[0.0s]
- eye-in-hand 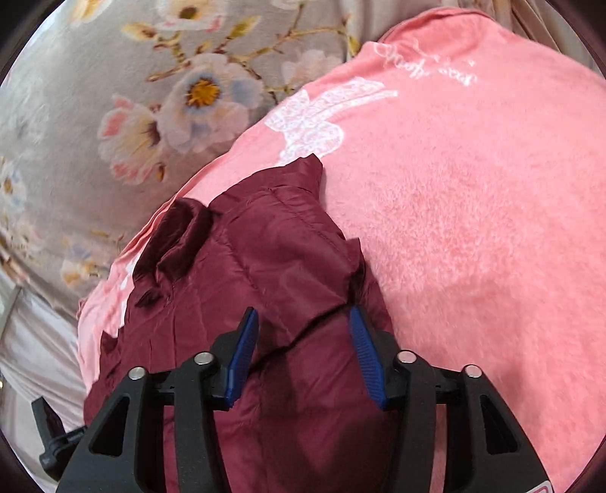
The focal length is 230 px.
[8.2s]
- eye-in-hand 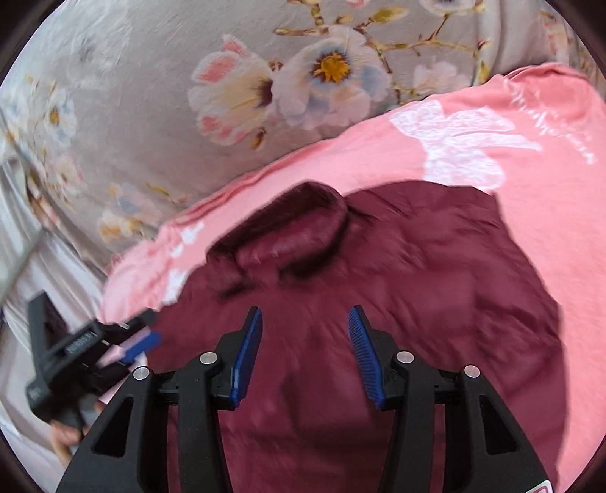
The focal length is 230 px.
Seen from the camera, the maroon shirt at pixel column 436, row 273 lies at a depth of 157 mm.
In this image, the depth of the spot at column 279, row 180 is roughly 435 mm.
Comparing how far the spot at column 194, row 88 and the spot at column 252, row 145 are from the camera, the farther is the spot at column 252, row 145.
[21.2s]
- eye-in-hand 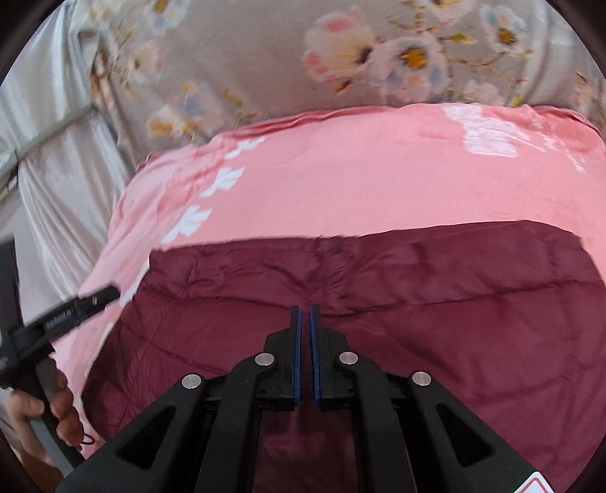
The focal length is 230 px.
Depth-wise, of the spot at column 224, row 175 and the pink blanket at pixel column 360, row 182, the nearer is the pink blanket at pixel column 360, row 182.
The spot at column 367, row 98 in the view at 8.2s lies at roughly 367 mm from the camera.
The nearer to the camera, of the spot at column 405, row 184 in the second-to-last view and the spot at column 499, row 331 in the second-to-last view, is the spot at column 499, row 331 in the second-to-last view.
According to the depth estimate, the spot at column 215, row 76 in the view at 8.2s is 279 mm from the camera.
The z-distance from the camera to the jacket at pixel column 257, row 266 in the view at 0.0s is 161 mm.
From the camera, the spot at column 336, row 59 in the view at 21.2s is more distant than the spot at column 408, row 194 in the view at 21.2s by 110 mm.
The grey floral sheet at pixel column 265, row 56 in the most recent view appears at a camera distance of 395 mm.
